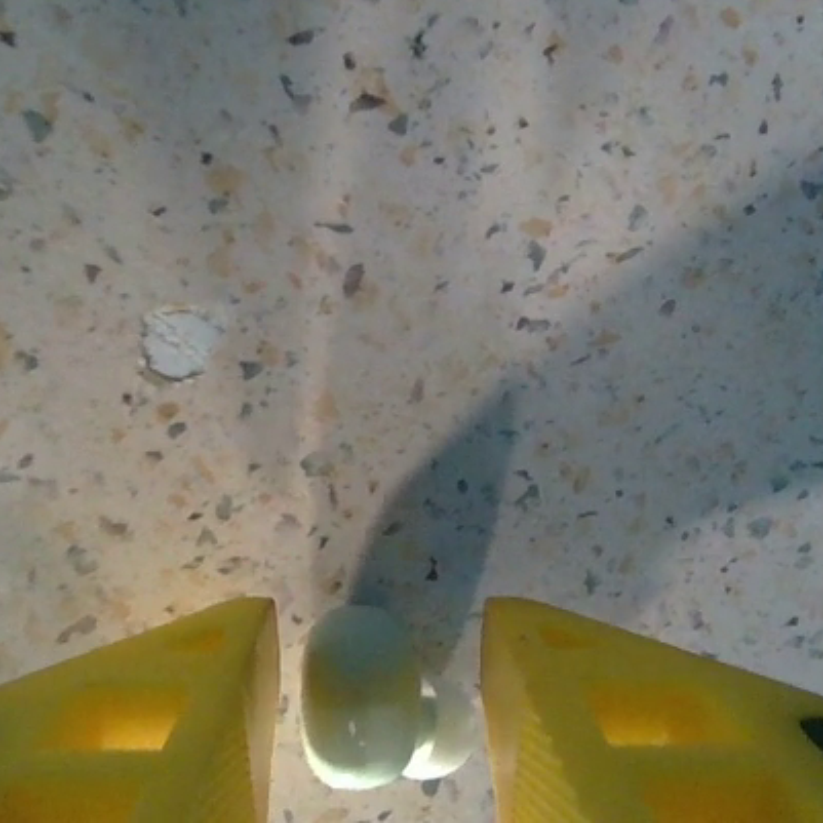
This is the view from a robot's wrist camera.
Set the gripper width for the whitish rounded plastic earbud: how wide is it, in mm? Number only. 18
